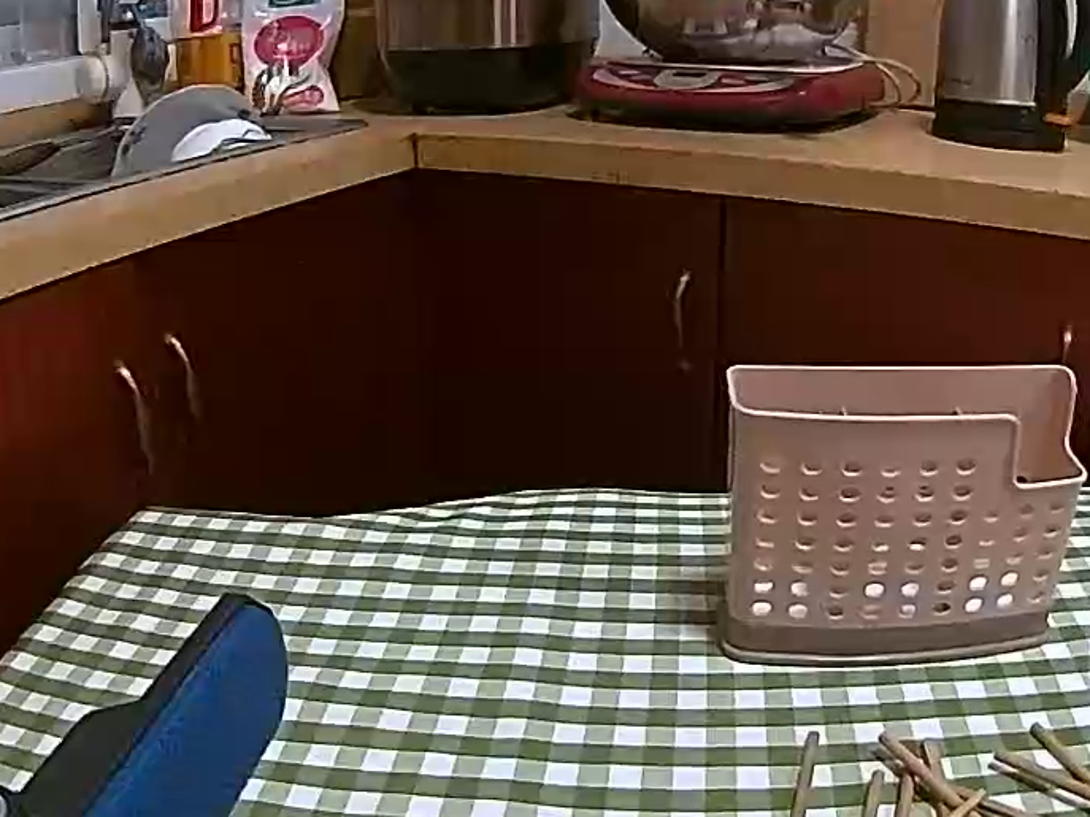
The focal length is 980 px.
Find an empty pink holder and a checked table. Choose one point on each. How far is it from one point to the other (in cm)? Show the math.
Empty pink holder: pixel (900, 522), depth ≈ 46.2 cm
Checked table: pixel (440, 736), depth ≈ 42.5 cm
Offset across the image ≈ 24.1 cm
Depth offset = 46.2 - 42.5 = 3.7 cm
Total distance = √(offset across the image² + depth offset²) = √(24.1² + 3.7²) = 24.4 cm
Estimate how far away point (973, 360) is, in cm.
84.5
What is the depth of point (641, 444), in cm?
100.8
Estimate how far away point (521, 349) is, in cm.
103.2
